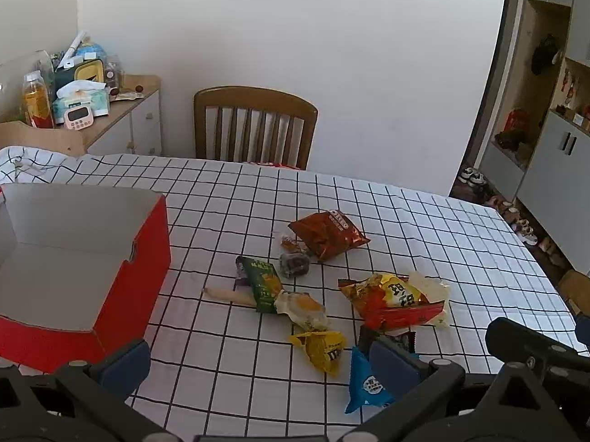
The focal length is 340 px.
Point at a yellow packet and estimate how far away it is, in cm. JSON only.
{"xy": [323, 345], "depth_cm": 34.3}
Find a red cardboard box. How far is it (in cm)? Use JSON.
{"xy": [51, 275], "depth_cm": 41.0}
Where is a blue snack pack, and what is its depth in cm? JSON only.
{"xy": [367, 390], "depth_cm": 30.2}
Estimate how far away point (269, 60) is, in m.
1.063
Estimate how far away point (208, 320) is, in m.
0.390
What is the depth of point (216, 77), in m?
1.112
